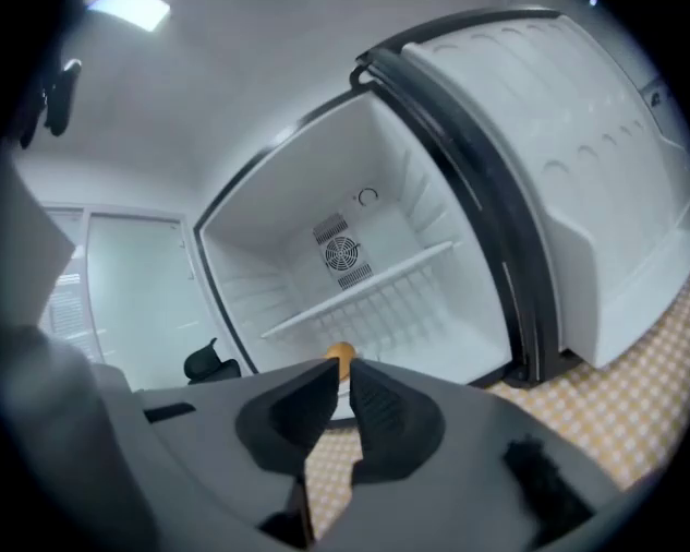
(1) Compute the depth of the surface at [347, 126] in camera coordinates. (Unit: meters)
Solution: 0.200 m
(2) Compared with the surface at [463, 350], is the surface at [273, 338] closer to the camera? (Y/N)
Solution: N
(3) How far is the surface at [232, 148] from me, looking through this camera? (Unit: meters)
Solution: 1.095 m
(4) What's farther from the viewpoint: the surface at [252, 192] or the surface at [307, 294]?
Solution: the surface at [307, 294]
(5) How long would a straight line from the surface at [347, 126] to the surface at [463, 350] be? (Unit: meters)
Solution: 0.396 m
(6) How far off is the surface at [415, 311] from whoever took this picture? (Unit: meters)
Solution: 0.378 m
